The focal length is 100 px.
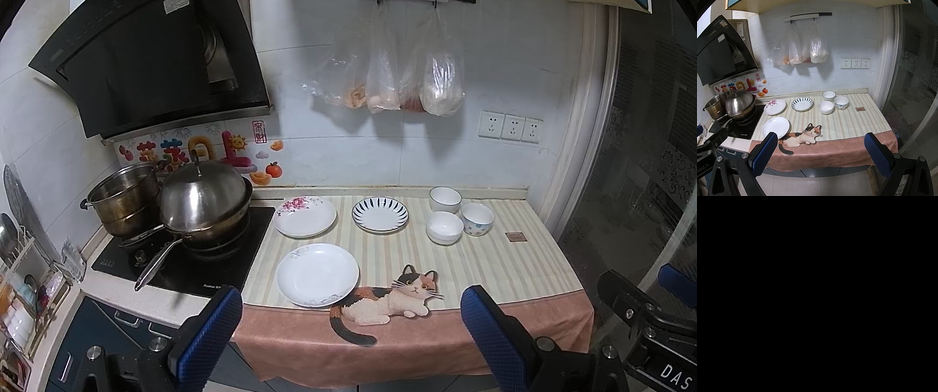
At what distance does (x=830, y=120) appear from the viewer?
0.697 metres

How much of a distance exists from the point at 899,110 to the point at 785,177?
1.317 metres

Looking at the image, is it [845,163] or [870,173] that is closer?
[845,163]

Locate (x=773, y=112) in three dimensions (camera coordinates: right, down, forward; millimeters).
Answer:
(-363, 113, 809)

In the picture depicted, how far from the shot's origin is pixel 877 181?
70.1 centimetres

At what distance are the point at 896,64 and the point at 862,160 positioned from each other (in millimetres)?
714

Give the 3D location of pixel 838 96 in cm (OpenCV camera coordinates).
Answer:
(18.5, -1.7, 91.2)

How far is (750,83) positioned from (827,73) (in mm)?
712

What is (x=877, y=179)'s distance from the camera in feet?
2.385

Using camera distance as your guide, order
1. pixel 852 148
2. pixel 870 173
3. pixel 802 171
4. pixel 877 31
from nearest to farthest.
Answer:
pixel 852 148, pixel 877 31, pixel 802 171, pixel 870 173

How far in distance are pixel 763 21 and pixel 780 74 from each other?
1.511 feet

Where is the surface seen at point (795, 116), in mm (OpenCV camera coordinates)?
(-159, 135, 750)

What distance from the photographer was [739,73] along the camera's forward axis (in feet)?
2.239

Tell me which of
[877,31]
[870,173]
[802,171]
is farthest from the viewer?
[870,173]

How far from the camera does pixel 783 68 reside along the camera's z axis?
78.7 centimetres

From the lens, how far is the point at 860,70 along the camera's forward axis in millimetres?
817

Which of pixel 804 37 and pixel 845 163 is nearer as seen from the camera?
pixel 845 163

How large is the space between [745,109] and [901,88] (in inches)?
44.83

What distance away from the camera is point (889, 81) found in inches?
26.75

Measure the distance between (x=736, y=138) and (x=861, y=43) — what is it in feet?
3.874

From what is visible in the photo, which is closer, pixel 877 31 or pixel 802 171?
pixel 877 31

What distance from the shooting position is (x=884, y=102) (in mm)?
769

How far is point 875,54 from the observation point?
72.5cm
